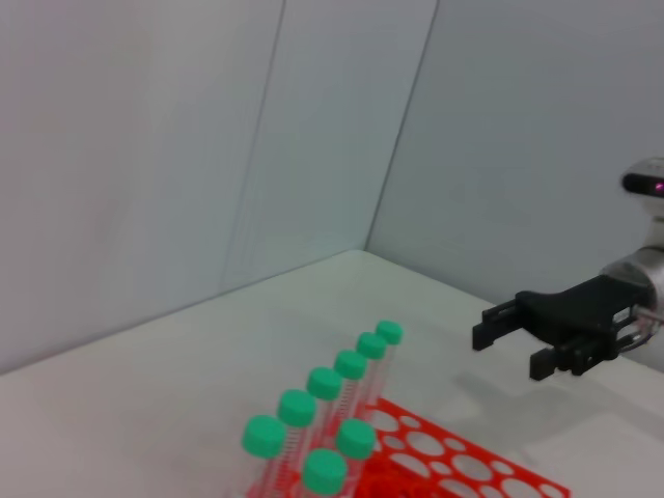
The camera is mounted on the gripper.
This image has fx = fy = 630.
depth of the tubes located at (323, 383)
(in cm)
37.6 cm or so.
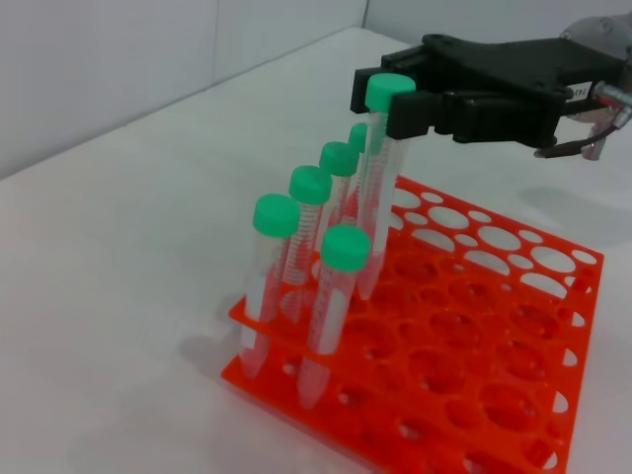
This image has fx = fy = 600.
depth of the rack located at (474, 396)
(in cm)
28.1 cm or so.
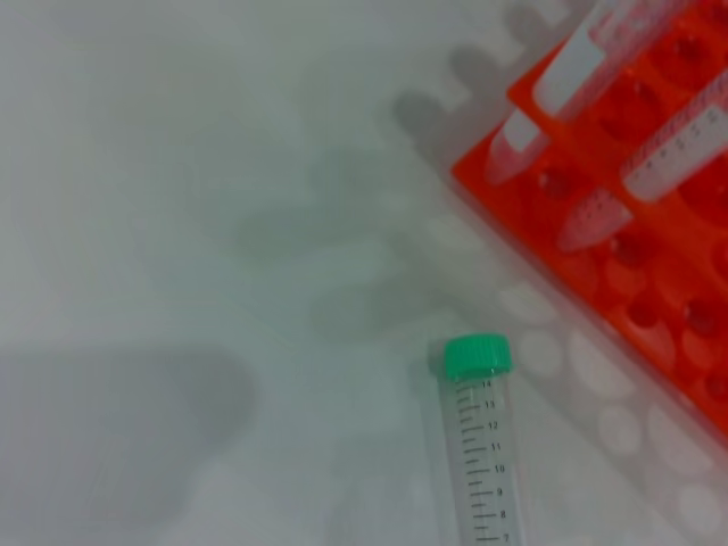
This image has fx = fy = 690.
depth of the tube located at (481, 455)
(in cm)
21.1 cm or so.
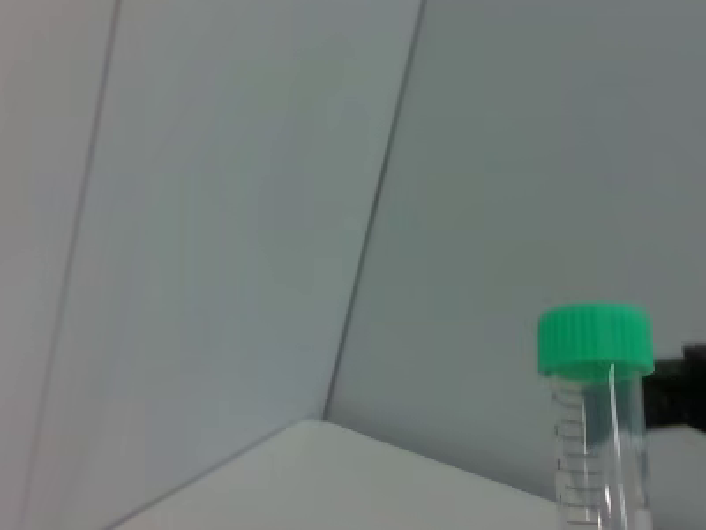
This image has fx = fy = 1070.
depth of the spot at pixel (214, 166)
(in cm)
61.1 cm or so.
